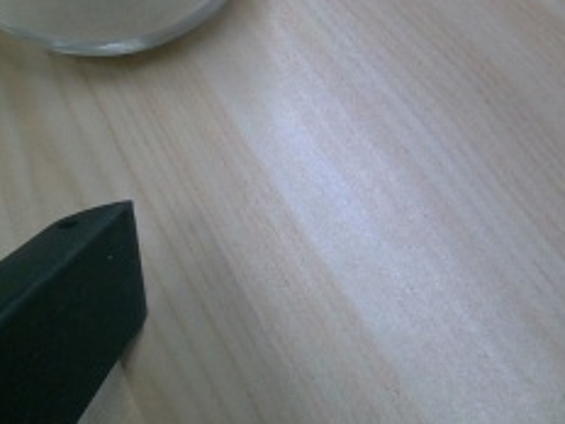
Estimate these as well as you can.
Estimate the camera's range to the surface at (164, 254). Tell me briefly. It's about 0.123 m away.
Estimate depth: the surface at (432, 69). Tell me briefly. Somewhere near 0.140 m.
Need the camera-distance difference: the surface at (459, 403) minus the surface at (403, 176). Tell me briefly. About -0.023 m.
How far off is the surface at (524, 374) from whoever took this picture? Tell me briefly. Close to 0.104 m.
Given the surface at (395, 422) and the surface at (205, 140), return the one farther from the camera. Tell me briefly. The surface at (205, 140) is further away.
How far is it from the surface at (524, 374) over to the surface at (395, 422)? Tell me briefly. My estimate is 0.028 m.
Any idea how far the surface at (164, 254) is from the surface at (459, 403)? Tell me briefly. Estimated: 0.070 m.
